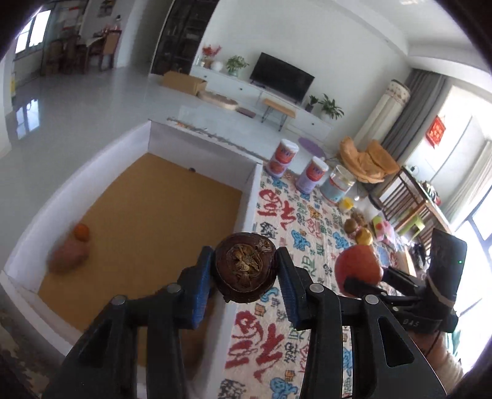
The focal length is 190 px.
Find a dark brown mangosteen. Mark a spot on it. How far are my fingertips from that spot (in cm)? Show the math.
Where the fingertips would meet: at (243, 252), depth ≈ 13.1 cm
Dark brown mangosteen: at (245, 270), depth ≈ 9.9 cm
Forward = object depth - fingertip depth = 9.9 - 13.1 = -3.2 cm
Right of the fingertips ≈ 0.1 cm
Down from the fingertips ≈ 0.2 cm
Distance = √(forward² + right² + down²) = √((-3.2)² + 0.1² + 0.2²) = 3.2 cm
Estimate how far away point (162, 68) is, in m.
2.393
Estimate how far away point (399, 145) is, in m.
1.962
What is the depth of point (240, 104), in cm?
262.8
